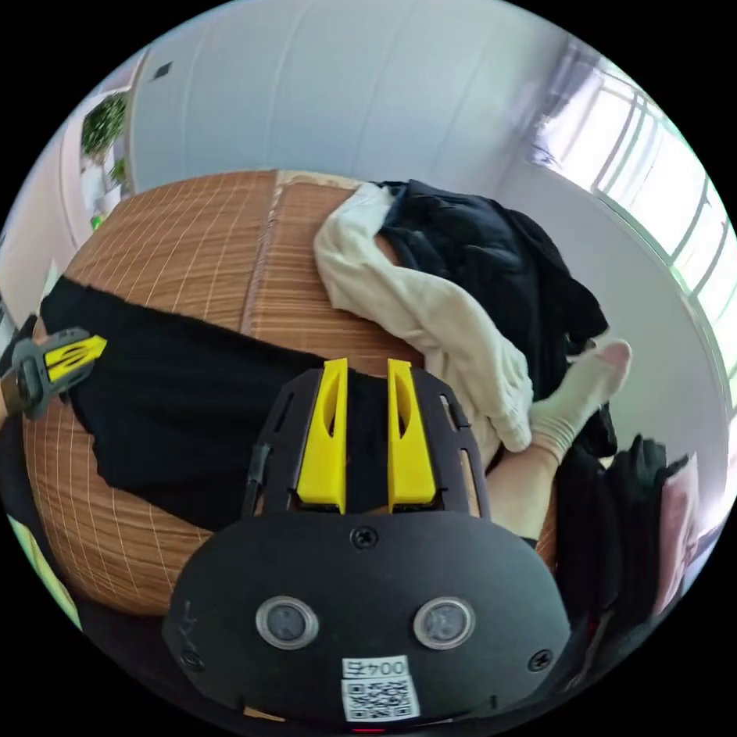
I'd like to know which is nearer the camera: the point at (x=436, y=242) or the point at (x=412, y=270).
The point at (x=412, y=270)
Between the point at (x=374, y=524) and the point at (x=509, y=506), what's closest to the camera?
The point at (x=374, y=524)
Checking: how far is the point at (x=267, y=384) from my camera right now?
11.1 in
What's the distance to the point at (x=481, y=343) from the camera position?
11.3 in
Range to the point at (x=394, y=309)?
14.3 in
